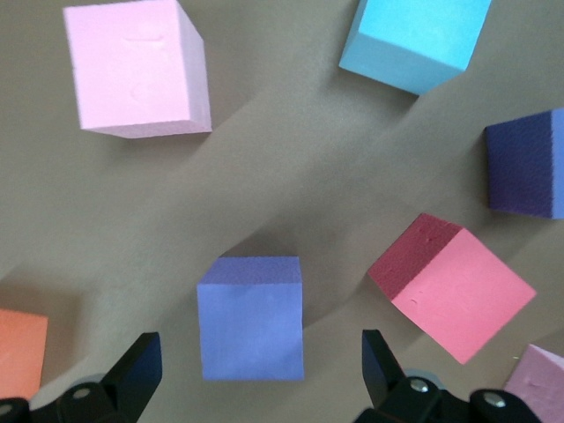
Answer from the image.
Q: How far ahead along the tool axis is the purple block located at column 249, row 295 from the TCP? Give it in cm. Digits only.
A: 3.1
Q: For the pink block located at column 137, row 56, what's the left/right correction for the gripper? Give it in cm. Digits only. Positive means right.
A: -6.6
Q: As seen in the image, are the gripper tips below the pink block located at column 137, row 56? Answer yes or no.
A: Yes
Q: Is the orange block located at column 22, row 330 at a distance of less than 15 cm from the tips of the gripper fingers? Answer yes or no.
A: No
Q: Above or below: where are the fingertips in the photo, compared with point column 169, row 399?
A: Above
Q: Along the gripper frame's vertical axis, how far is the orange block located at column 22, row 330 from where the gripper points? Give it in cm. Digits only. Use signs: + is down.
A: 3.3
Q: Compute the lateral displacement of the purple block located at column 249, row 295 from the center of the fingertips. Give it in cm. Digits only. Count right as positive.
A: -0.8
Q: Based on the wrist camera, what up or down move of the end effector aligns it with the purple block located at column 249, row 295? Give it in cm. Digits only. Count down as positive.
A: -0.9
